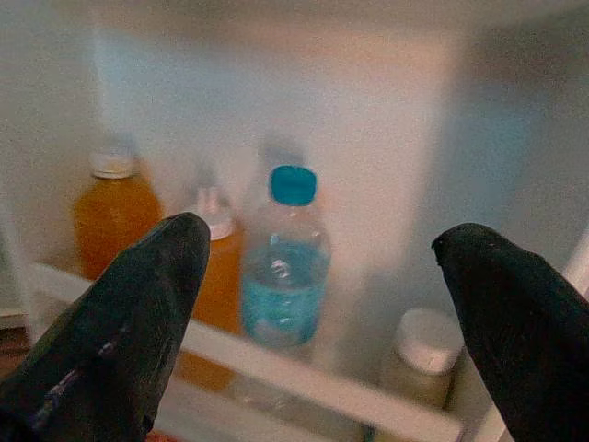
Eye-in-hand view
<question>What is the depth value of the orange bottle seen at (120, 209)?
A. 0.560 meters B. 0.269 meters</question>
<answer>B</answer>
<question>Planning a pinch grasp on the blue cap seen at (293, 183): how wide is it?
A. 0.053 meters B. 0.028 meters</question>
<answer>B</answer>
